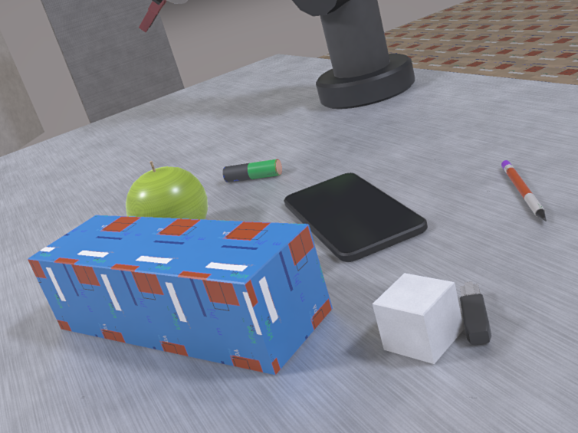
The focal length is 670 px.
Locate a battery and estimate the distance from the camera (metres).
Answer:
(252, 170), 0.730 metres

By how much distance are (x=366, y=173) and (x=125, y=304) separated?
0.297 m

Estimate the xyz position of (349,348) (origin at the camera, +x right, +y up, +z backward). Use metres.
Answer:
(0.038, -0.082, -0.416)

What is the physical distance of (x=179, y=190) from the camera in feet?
1.976

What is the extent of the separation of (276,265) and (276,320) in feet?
0.111

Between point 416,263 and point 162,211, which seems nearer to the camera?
point 416,263

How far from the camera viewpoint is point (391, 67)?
884 mm

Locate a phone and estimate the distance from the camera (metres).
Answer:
[354,216], 0.566 metres

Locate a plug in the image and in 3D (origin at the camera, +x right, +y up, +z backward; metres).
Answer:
(474, 314), at (0.109, -0.058, -0.394)

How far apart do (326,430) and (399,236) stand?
0.200m

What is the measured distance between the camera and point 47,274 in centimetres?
50.9

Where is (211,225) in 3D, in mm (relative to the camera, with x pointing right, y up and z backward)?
(-55, -7, -474)

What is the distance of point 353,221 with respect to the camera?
1.830 feet

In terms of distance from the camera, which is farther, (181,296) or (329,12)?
(329,12)

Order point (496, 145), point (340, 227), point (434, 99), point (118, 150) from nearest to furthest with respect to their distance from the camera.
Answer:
point (340, 227) < point (496, 145) < point (434, 99) < point (118, 150)

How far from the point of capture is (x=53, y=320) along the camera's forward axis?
559 mm

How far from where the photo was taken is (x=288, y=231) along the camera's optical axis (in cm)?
43.2

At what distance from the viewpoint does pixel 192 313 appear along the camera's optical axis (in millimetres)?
427

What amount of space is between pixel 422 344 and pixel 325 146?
0.427 meters

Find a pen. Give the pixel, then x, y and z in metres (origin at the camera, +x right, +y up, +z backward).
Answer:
(524, 190), at (0.186, 0.021, -0.528)

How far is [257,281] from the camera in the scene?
1.293 feet
